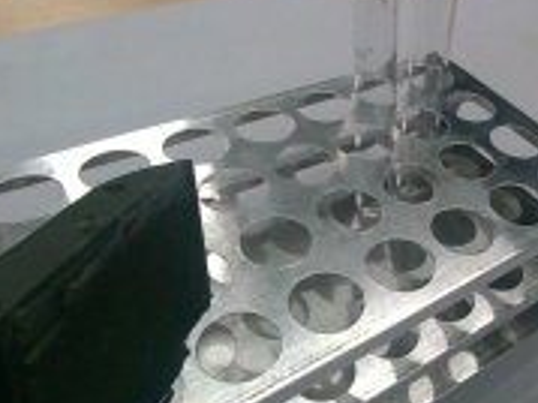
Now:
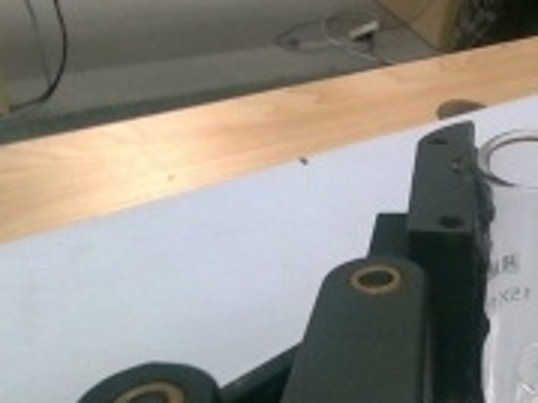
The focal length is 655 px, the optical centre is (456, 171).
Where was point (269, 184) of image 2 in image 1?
[208, 7]
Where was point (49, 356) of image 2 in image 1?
[23, 105]
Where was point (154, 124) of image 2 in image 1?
out of view
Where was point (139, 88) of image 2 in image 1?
hidden
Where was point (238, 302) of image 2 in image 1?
[181, 77]
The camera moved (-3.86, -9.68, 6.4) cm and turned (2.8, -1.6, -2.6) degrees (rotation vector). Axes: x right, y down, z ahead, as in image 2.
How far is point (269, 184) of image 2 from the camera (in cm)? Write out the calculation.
Same point in image 1: (208, 7)
Lens distortion: small
Corrected for the turn = (208, 7) rotated by (-2.8, 1.6, 2.6) degrees = (238, 32)
Parallax in y = 32 - 184 = -152 px
Pixels from centre = 32 - 171 = -139 px
Depth = (focal length × move down - pixels from centre × move ahead) / parallax = (655 × (-9.68) - (-139) × 6.4) / (-152) = (-6340.4 - (-889.6)) / (-152) = -5450.8 / (-152) = 35.9 cm
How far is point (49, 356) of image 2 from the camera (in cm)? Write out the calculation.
Same point in image 1: (23, 105)
Lens distortion: small
Corrected for the turn = (23, 105) rotated by (-2.8, 1.6, 2.6) degrees = (53, 119)
Parallax in y = 119 - 356 = -237 px
Pixels from centre = 119 - 171 = -52 px
Depth = (focal length × move down - pixels from centre × move ahead) / parallax = (655 × (-9.68) - (-52) × 6.4) / (-237) = (-6340.4 - (-332.8)) / (-237) = -6007.6 / (-237) = 25.3 cm
